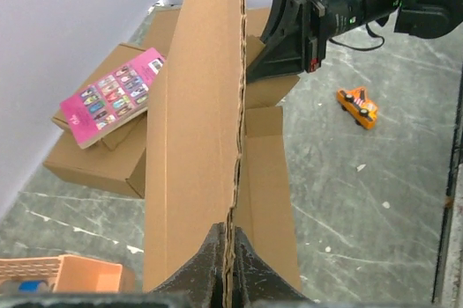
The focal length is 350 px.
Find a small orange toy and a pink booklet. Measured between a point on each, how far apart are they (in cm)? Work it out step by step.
Small orange toy: pixel (354, 100), depth ≈ 56.6 cm
Pink booklet: pixel (95, 111), depth ≈ 57.1 cm
Gap in the image plane ≈ 42.8 cm
Depth gap = 57.1 - 56.6 = 0.5 cm
Distance = sqrt(gap in the image plane^2 + depth gap^2) = sqrt(42.8^2 + 0.5^2) = 42.8 cm
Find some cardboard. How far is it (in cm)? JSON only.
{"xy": [124, 52], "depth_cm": 64.6}
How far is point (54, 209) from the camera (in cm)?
62.0
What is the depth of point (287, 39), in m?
0.41
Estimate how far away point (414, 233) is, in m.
0.46
